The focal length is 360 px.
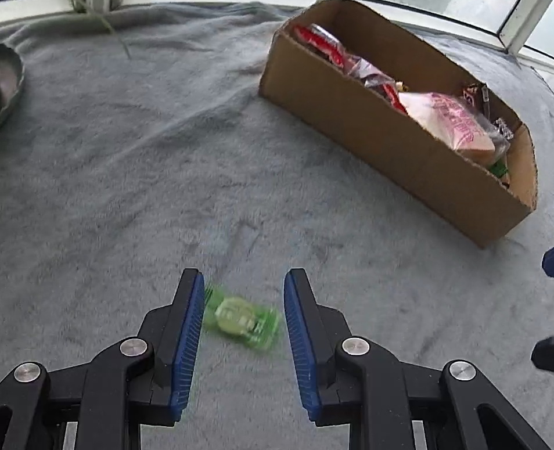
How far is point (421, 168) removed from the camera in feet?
0.84

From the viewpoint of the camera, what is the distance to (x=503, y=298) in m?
0.26

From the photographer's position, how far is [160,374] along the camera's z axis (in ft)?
0.24

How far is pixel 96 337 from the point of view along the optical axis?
6.28 inches

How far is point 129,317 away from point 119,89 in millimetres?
179

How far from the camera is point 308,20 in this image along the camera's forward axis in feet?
0.95

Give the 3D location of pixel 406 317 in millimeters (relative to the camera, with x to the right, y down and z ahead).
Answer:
(87, 63, 222)

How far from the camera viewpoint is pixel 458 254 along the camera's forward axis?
0.27 m

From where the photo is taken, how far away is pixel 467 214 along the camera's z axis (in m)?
0.26

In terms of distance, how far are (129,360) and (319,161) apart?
0.22 metres

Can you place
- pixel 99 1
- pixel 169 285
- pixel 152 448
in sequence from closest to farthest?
pixel 152 448 → pixel 169 285 → pixel 99 1

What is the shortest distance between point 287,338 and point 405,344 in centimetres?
8.0

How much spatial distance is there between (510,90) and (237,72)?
0.54 meters

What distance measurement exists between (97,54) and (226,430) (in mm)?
303

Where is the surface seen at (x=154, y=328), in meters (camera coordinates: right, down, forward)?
(-0.031, 0.028, 0.087)

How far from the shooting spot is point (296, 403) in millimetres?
175

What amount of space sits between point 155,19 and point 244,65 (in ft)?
0.37

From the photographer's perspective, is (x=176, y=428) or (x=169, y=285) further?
(x=169, y=285)

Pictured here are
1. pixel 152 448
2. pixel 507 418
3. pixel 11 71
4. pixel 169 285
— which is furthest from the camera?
pixel 11 71

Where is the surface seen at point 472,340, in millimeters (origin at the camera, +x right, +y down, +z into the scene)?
(146, 88, 227)

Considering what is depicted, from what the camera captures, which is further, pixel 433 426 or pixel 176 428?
pixel 176 428

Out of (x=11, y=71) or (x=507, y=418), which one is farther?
(x=11, y=71)

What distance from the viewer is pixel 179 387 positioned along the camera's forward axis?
7.3cm
